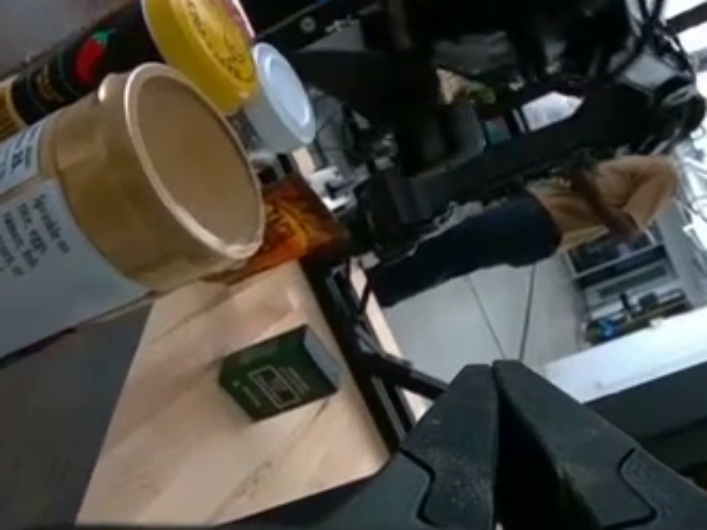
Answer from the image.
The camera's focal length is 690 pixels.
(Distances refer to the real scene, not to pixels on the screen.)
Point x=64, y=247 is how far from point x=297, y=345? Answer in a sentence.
The segment joining point x=297, y=345 and point x=64, y=247 has a length of 0.371 m.
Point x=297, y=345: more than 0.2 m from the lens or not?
Yes
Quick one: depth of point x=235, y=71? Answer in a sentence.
The estimated depth of point x=235, y=71 from the camera is 0.257 m.
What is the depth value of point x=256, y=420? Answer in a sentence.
From the viewpoint of this photo, point x=256, y=420 is 0.597 m away.
